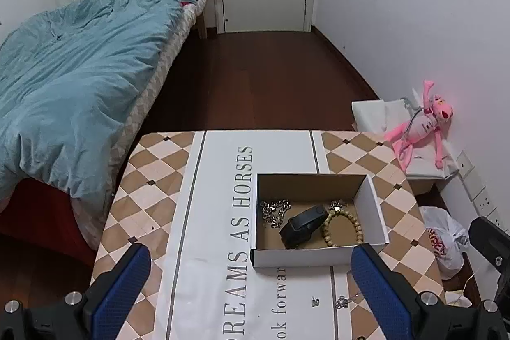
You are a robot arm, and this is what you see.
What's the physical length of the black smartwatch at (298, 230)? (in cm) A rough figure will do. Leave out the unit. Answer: 7
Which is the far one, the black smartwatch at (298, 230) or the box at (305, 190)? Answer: box
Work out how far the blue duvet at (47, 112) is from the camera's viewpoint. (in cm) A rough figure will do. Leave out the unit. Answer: 37
